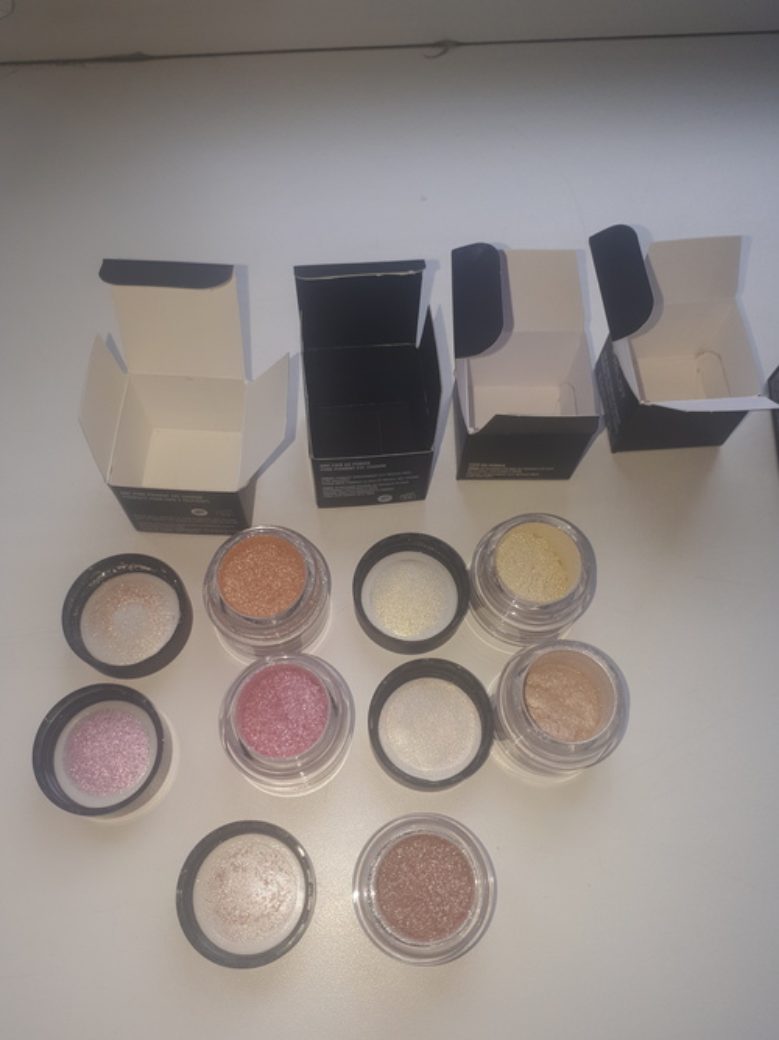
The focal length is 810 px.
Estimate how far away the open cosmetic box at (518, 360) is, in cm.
25.6
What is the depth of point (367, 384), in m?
0.23
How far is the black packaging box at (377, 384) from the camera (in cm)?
25.1
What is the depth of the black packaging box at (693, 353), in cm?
26.0
